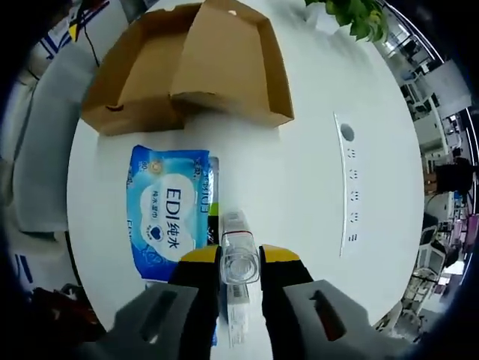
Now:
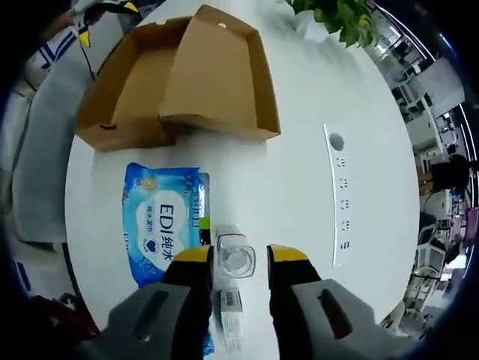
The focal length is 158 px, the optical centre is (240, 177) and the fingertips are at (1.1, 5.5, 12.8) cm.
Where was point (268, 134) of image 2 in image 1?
[281, 118]
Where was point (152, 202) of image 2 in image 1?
[158, 187]
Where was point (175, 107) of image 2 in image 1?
[187, 85]
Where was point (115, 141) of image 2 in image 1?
[121, 122]
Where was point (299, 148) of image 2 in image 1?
[311, 136]
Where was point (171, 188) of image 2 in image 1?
[179, 172]
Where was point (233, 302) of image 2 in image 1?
[240, 293]
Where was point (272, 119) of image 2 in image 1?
[286, 105]
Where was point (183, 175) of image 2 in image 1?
[192, 157]
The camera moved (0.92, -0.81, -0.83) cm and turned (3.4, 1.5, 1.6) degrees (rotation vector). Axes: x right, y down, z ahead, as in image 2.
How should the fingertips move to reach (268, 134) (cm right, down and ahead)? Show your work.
In image 1: (281, 118)
Lens distortion: small
With the camera's turn undone = (281, 118) rotated by (-3.4, -1.5, -1.6) degrees = (274, 128)
Parallax in x = 274 − 268 = 6 px, too small to triangulate
Estimated depth ≈ 20.7 cm
Right of the camera ≈ 3.8 cm
Down from the camera ≈ -5.9 cm
Offset = (right, down, depth) − fingertips = (3.8, -5.9, 20.7) − (1.1, 5.5, 12.8) = (2.7, -11.4, 7.9) cm
Between the fingers? no
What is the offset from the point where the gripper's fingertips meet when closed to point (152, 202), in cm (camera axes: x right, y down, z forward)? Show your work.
In image 1: (158, 187)
Lens distortion: too large to triangulate
Estimated depth ≈ 17.7 cm
Right of the camera ≈ -11.2 cm
Down from the camera ≈ 3.3 cm
Offset = (right, down, depth) − fingertips = (-11.2, 3.3, 17.7) − (1.1, 5.5, 12.8) = (-12.3, -2.2, 4.9) cm
Between the fingers? no
